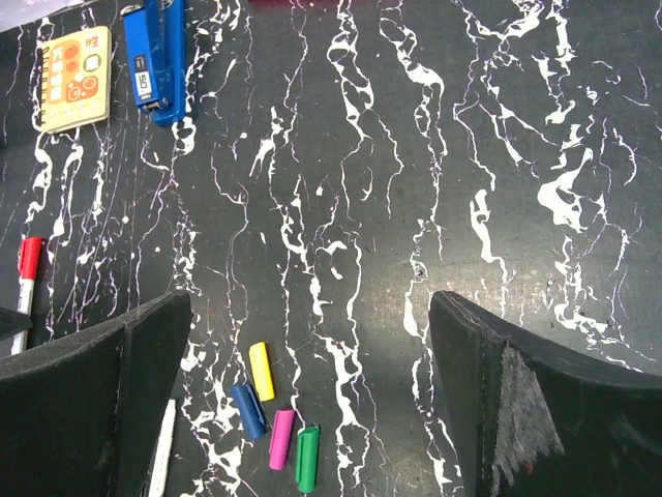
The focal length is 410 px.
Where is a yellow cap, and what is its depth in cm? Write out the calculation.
Pixel: (261, 368)
Endpoints: (256, 344), (266, 399)
Apparent span = sqrt((266 - 256)**2 + (399 - 344)**2) = 56 px
True span ~ 4.0 cm
Distance = focal length * true span / apparent span = 410 * 4.0 / 56 = 29.3 cm
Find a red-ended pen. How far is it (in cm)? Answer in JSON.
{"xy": [31, 247], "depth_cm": 38.7}
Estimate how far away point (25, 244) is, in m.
0.390
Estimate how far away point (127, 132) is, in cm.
39.3
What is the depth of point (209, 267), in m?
0.341
